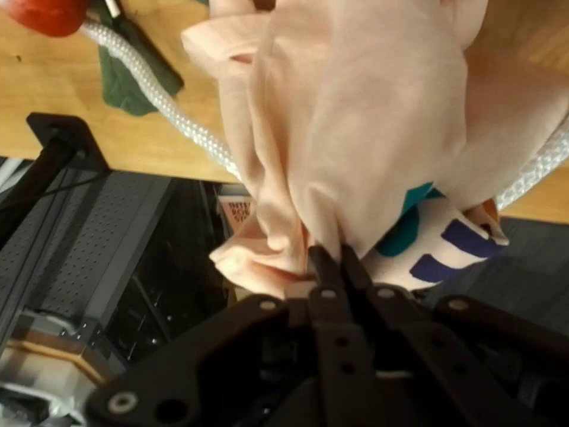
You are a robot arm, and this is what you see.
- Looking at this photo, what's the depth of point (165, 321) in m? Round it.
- Roughly 1.43 metres from the viewpoint.
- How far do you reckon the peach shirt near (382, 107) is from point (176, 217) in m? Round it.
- roughly 1.41 metres
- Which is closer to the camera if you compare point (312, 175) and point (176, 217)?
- Point (312, 175) sits closer.
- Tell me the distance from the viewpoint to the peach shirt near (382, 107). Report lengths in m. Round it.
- I'd estimate 0.17 metres.
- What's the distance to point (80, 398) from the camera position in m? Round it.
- Around 1.03 metres.
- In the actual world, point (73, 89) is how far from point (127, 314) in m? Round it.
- Close to 0.89 metres.
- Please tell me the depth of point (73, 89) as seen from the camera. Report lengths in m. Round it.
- Depth: 0.44 metres.
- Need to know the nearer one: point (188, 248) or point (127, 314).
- I'd say point (127, 314).
